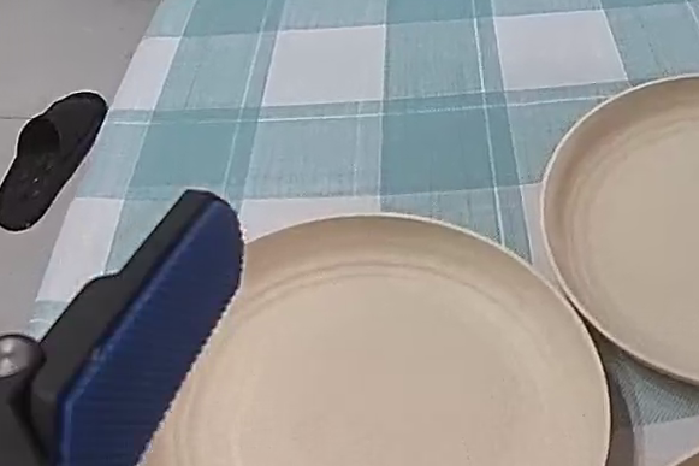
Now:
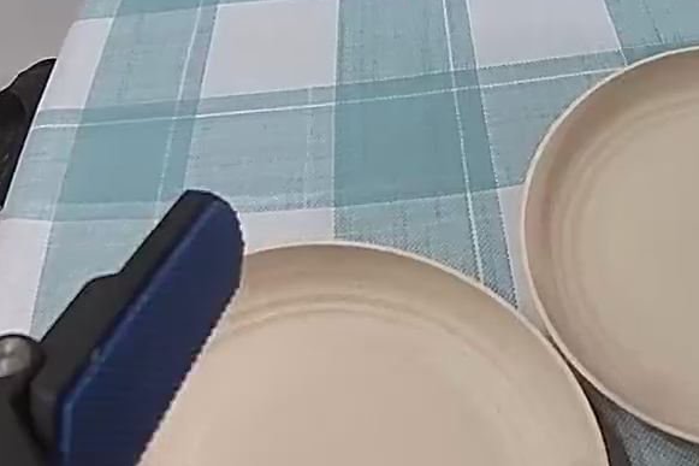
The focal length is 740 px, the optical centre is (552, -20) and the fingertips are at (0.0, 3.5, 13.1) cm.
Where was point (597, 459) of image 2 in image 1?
[599, 396]
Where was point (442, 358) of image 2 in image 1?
[469, 312]
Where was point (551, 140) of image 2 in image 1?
[565, 147]
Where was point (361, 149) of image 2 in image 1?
[404, 150]
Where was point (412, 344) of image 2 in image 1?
[443, 301]
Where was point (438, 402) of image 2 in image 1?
[465, 349]
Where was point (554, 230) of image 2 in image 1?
[567, 218]
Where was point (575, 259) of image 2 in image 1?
[584, 241]
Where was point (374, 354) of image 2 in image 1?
[411, 309]
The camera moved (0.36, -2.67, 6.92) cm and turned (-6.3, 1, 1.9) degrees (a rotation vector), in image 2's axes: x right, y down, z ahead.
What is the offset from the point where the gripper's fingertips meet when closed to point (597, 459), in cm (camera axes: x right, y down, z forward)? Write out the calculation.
In image 1: (599, 396)
Lens distortion: too large to triangulate
Depth ≈ 20.4 cm
Right of the camera ≈ 1.5 cm
Down from the camera ≈ 15.6 cm
From the fingertips = (right, down, depth) - fingertips = (1.5, 15.6, 20.4) - (0.0, 3.5, 13.1) = (1.5, 12.1, 7.3) cm
Between the fingers? no
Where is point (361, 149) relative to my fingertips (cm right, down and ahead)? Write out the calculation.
In image 1: (404, 150)
Lens distortion: small
Corrected for the turn = (404, 150) rotated by (6.3, -1, -1.9) degrees = (398, 71)
Shift in y = 71 - 149 = -78 px
Pixels from centre = 71 - (-20) = 91 px
Depth = (focal length × move down - pixels from centre × move ahead) / shift = (740 × (-2.67) - 91 × 6.92) / (-78) = (-1975.8 - 629.72) / (-78) = -2605.52 / (-78) = 33.4 cm
Right of the camera ≈ -9.0 cm
Down from the camera ≈ 8.0 cm
From the fingertips = (right, down, depth) - fingertips = (-9.0, 8.0, 33.4) - (0.0, 3.5, 13.1) = (-9.0, 4.5, 20.3) cm
Between the fingers? no
